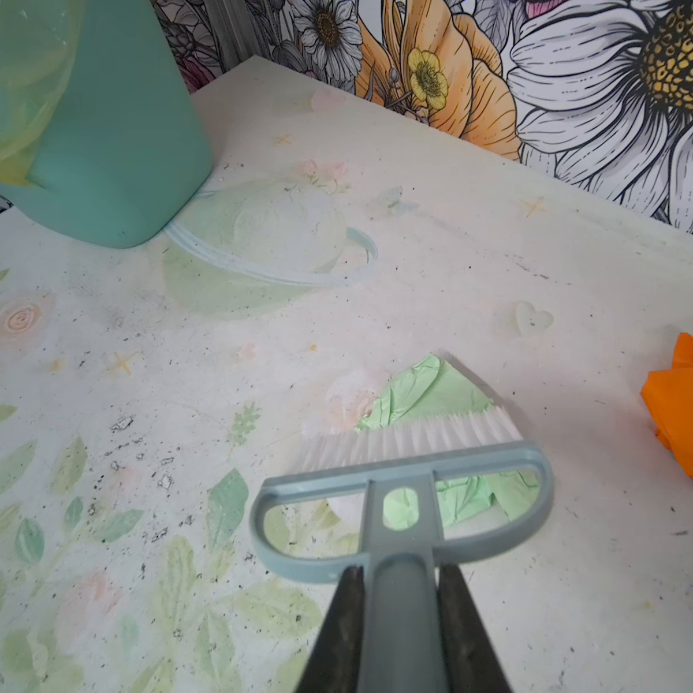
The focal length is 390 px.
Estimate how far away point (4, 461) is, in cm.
31.9
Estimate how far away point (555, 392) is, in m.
0.309
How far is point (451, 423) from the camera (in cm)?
14.6
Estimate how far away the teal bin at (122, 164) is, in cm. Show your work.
Real size ≈ 20.4 cm
Edges: (71, 236), (169, 48)
Size in pixels = √((169 − 71)² + (236 − 48)²) = 212 px
Depth = focal length × real size / size in pixels = 390 × 20.4 / 212 = 37.5 cm
